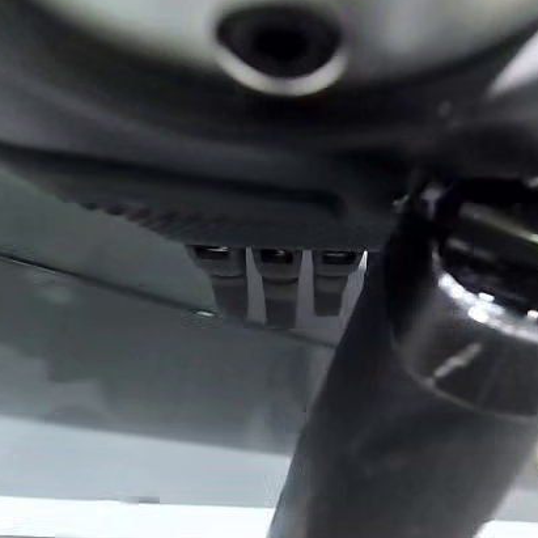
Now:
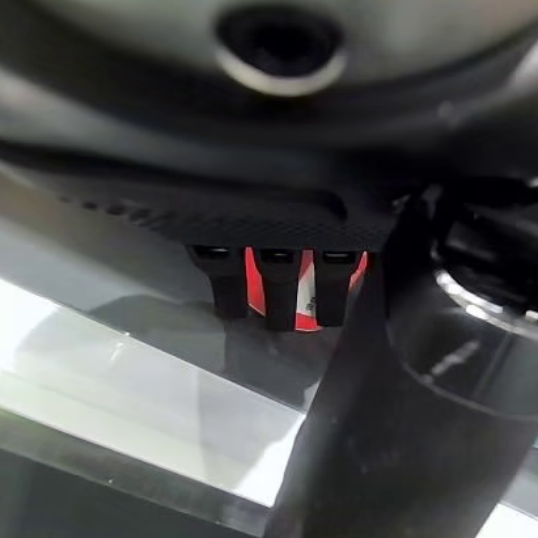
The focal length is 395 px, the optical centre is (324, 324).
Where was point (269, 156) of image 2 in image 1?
on the gripper
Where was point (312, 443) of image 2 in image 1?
on the gripper
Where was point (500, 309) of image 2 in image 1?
on the gripper
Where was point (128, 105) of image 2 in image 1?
on the gripper
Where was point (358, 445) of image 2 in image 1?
on the gripper
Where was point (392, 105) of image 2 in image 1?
on the gripper
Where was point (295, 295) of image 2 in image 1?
on the gripper
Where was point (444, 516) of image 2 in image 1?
on the gripper
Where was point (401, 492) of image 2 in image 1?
on the gripper
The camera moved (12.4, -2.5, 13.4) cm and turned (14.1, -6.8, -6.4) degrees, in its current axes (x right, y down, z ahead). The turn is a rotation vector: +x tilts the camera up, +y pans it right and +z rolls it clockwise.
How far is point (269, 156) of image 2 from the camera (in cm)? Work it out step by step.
In image 1: it moves with the camera, so can't triangulate
Depth ≈ 5.0 cm
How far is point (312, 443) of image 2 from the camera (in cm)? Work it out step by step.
In image 1: it moves with the camera, so can't triangulate
Depth ≈ 6.8 cm
